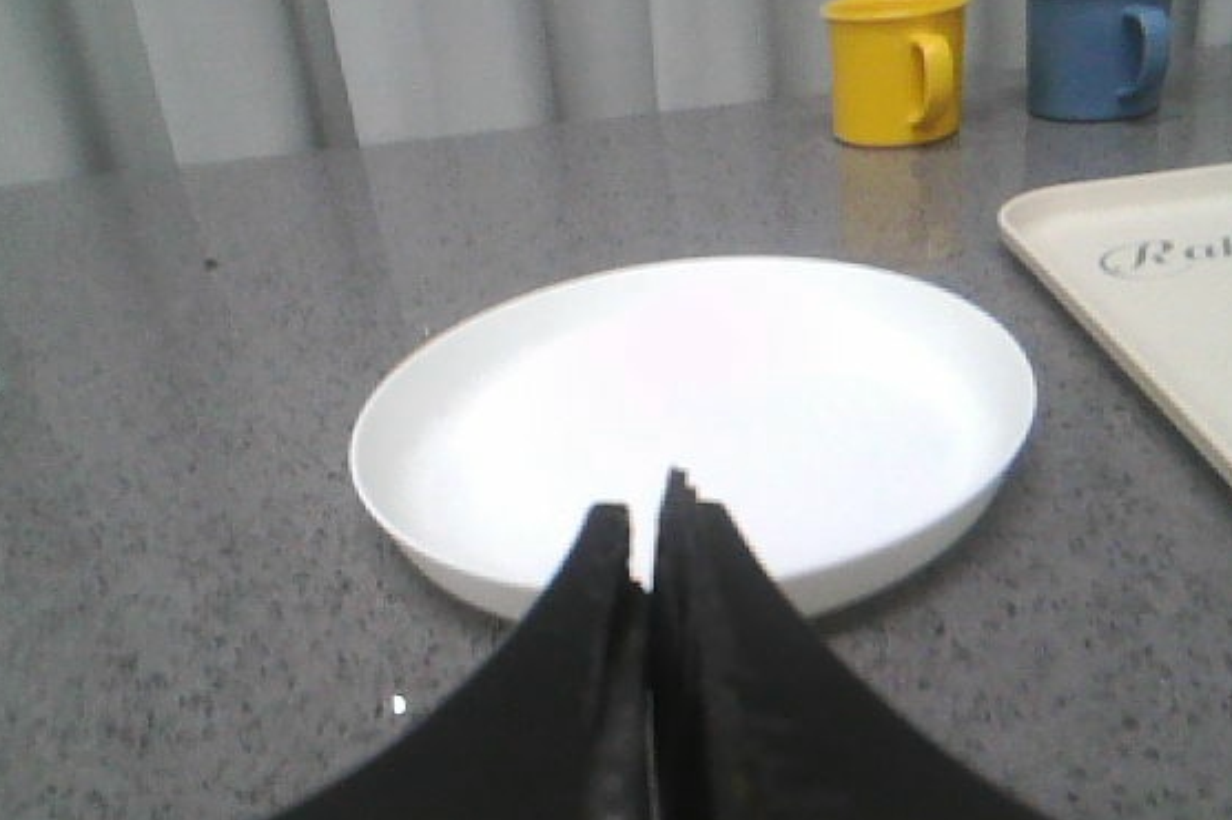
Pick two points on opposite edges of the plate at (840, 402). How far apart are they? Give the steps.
Actual span ~ 17.4 cm
Opposite edges: (350, 441), (1026, 431)
Span in pixels = sqrt((1026 - 350)**2 + (441 - 431)**2) = 676 px
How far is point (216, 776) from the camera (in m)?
0.216
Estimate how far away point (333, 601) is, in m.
0.265
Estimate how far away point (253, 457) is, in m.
0.339
